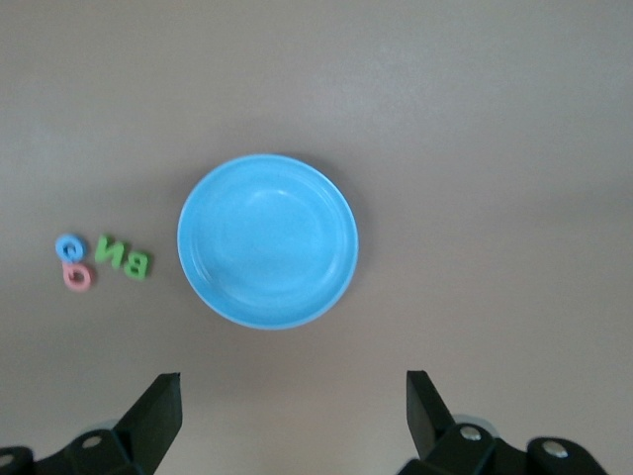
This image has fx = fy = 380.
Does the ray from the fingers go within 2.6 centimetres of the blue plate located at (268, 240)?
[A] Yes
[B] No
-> B
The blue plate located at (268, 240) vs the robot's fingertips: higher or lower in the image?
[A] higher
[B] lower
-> A
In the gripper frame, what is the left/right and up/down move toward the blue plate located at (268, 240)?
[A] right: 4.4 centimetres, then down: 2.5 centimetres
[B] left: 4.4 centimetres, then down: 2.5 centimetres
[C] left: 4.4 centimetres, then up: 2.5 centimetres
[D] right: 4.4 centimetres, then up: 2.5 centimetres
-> C
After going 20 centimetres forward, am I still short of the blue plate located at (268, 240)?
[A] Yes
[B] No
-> A
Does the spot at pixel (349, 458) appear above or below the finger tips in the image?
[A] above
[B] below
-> B
